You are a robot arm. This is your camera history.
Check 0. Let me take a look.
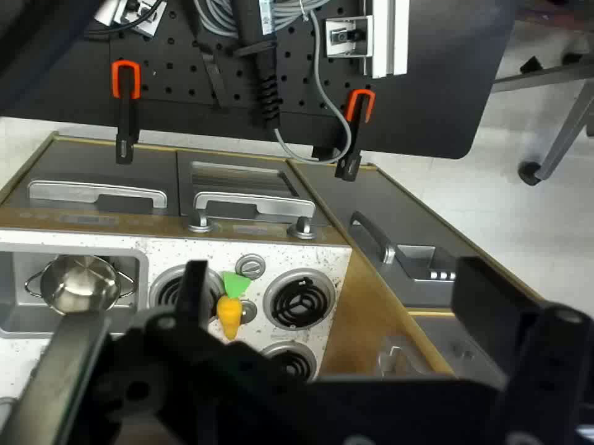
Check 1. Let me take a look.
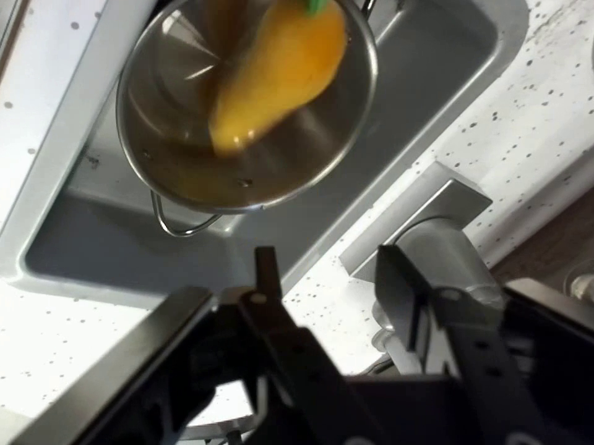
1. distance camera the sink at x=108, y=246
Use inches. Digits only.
11.0
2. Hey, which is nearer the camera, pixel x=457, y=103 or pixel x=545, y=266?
pixel x=457, y=103
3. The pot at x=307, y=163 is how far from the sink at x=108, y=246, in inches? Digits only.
5.4
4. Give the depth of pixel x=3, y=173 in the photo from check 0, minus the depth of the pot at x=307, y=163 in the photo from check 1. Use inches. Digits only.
34.6
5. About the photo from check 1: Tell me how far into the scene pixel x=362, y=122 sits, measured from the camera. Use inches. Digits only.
9.8
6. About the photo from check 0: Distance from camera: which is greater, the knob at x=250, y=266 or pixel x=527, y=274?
pixel x=527, y=274
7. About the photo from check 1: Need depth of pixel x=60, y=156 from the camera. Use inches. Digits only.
7.4
